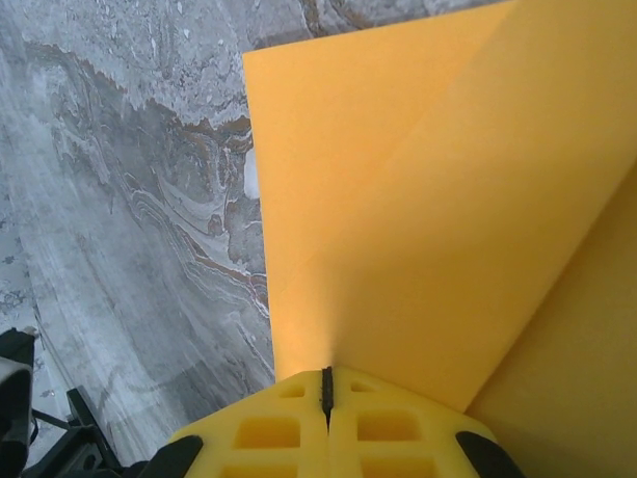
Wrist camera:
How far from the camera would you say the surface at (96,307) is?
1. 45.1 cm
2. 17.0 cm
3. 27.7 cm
3. 27.7 cm

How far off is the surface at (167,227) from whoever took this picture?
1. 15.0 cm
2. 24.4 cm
1. 15.0 cm

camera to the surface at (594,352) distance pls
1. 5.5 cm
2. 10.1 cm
1. 5.5 cm

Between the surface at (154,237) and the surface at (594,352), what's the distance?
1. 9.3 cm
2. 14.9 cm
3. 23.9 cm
2. 14.9 cm

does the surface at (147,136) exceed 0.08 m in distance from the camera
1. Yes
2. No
1. Yes

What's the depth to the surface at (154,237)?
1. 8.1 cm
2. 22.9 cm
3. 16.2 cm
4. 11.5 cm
3. 16.2 cm

